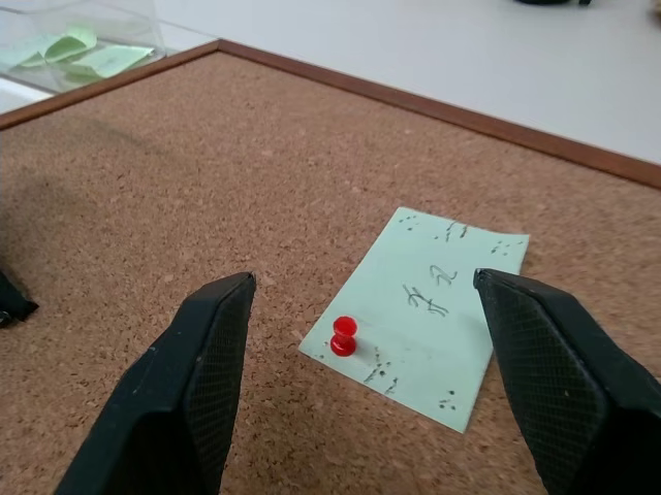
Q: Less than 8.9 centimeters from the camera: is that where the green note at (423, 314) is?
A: no
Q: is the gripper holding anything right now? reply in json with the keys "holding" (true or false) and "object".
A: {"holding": false, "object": null}
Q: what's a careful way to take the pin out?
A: grip it by its head and pull it straight up so the paper doesn't tear.
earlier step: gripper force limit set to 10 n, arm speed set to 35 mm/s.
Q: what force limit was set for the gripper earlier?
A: the gripper force limit was set to 10 n.
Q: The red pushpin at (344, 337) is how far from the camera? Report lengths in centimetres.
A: Seen from the camera, the red pushpin at (344, 337) lies at a depth of 11.4 centimeters.
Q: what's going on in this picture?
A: a gripper with two dark fingers is over a wood-framed corkboard, where a pale green note with handwritten marks has a red pushpin in one corner.
